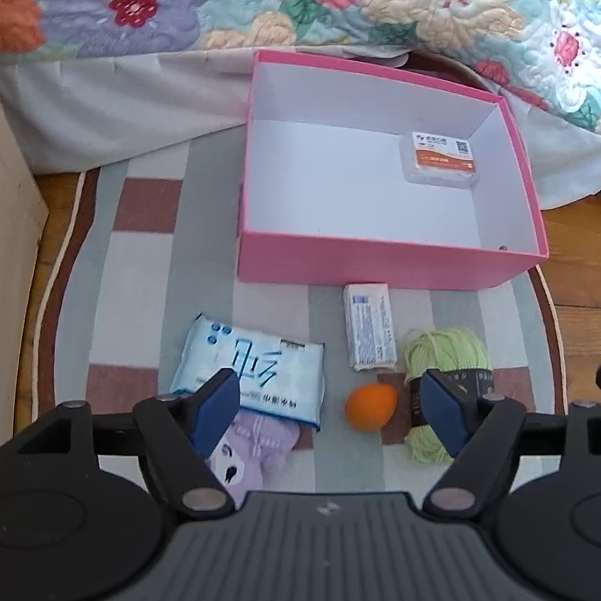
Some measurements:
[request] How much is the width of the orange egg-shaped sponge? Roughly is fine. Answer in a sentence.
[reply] I'd say 4 cm.
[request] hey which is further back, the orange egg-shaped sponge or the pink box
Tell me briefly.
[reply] The pink box.
